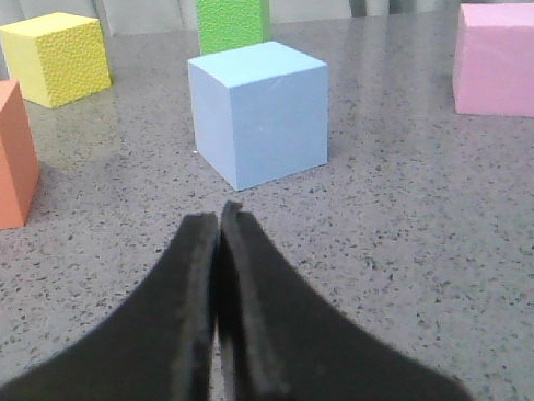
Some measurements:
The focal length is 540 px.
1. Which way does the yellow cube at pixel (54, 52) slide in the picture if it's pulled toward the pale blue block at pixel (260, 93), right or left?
Right.
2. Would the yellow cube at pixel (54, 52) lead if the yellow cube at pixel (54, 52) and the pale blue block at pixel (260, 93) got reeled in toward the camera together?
No.
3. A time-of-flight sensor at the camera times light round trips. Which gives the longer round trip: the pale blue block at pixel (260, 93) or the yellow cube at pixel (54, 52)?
The yellow cube.
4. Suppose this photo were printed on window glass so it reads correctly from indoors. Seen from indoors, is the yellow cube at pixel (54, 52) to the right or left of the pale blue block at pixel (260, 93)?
Left.
